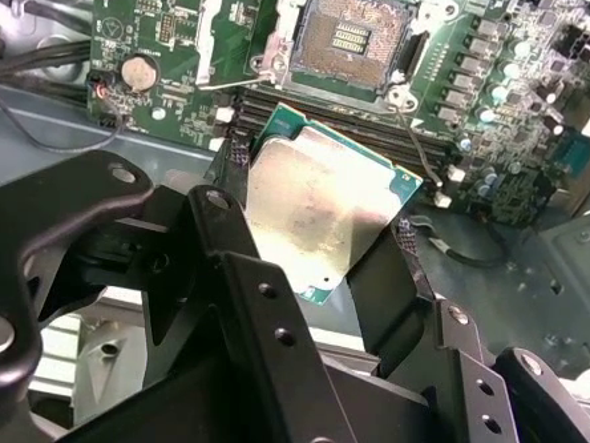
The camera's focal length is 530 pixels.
Depth-wise, of the point at (445, 419) and the point at (509, 375), the nearer is the point at (445, 419).
Depth-wise, of the point at (566, 417) and the point at (338, 156), the nearer is the point at (566, 417).
Depth-wise, of the point at (509, 71) and the point at (368, 402), the nearer is the point at (368, 402).
The point at (481, 398) sits 93 mm from the camera.
The point at (445, 419) and the point at (509, 71) sit about 263 mm from each other.
A string stretched from the point at (509, 375) to the point at (481, 398) would measure 25 mm.
